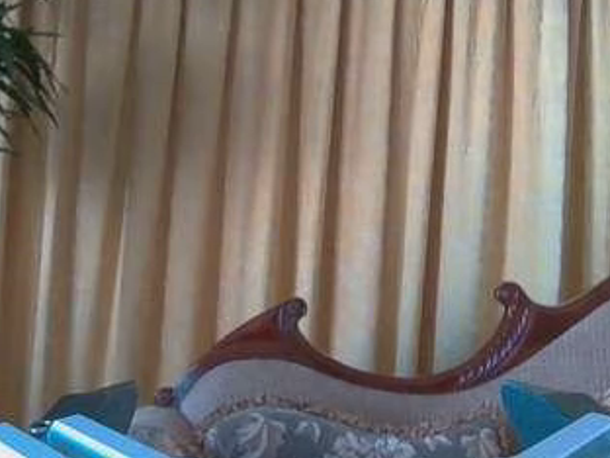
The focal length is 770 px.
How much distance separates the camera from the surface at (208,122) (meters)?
Estimated at 2.58 metres.
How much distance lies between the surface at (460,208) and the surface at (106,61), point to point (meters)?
I get 1.28 metres.
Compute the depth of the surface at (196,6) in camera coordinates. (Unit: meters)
It's about 2.58 metres away.
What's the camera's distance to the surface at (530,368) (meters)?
Roughly 1.99 metres.
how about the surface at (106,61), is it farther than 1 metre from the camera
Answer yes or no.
yes
